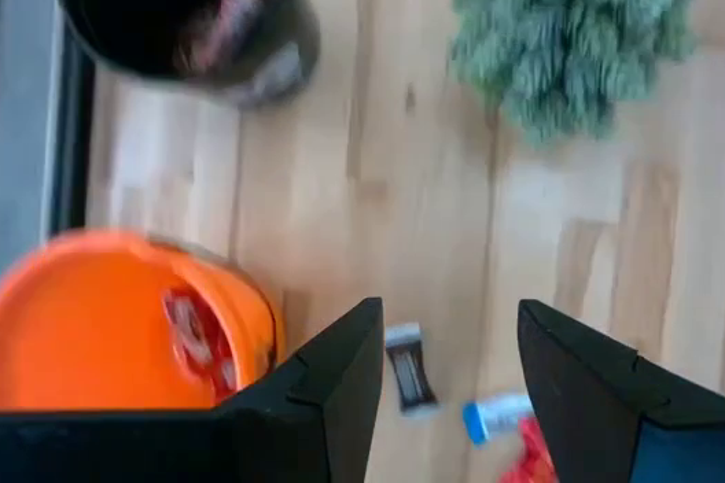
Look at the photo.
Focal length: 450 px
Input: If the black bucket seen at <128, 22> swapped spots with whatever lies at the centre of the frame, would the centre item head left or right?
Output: left
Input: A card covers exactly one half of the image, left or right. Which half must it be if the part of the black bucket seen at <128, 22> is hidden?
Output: left
